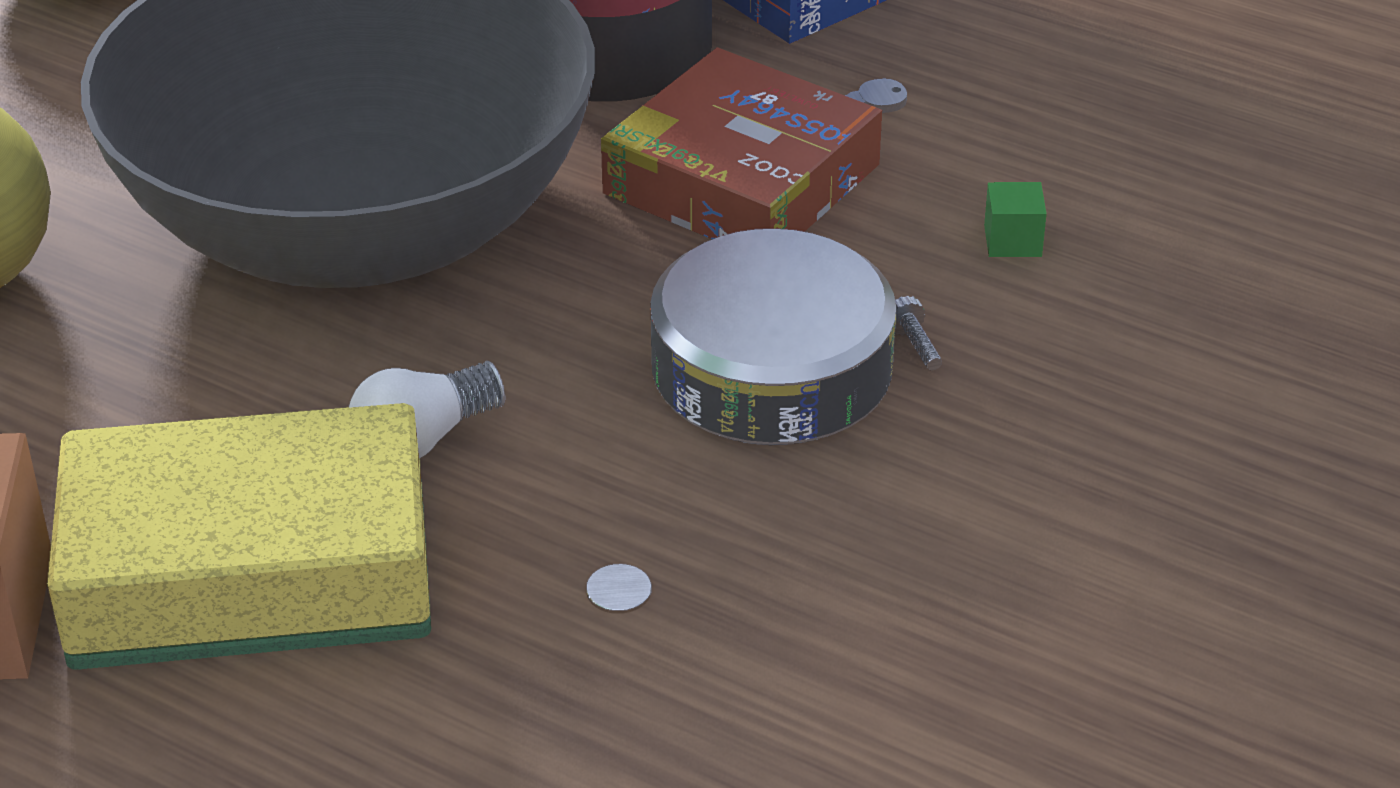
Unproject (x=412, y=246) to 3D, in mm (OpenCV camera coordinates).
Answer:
(-100, -51, 893)

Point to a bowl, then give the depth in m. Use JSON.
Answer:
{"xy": [338, 126], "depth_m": 1.017}

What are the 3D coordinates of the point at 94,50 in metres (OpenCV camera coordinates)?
(-0.223, -0.126, 0.948)

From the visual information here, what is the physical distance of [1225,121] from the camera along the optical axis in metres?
1.031

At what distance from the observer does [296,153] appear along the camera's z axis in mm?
1006

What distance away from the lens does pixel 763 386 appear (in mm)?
860

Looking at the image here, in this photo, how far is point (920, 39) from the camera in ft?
3.535

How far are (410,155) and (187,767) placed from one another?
31.5 centimetres

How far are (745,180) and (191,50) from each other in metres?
0.224

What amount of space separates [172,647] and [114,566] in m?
0.035

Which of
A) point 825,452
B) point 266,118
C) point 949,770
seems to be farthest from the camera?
point 266,118

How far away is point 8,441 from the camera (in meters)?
0.801

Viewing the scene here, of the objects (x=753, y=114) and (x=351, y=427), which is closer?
(x=351, y=427)

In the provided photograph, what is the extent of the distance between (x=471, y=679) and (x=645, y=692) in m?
0.054

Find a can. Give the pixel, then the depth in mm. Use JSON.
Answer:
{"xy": [772, 336], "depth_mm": 872}

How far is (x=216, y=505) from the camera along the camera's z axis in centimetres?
80.5

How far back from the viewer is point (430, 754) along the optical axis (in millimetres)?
776

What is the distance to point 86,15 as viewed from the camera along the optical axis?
1.093 m

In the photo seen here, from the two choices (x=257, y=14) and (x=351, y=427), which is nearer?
(x=351, y=427)
